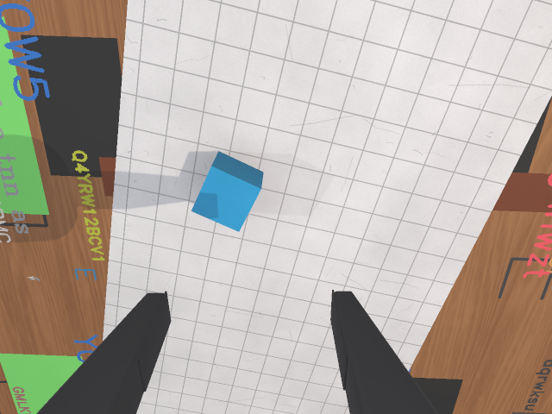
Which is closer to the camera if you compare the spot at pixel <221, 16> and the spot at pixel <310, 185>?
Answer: The spot at pixel <221, 16>.
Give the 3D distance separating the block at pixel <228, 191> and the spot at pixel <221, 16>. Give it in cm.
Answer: About 8.8cm.
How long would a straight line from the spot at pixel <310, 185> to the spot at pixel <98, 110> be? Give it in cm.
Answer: About 12.5cm.
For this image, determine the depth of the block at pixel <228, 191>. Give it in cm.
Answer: About 21.6cm.
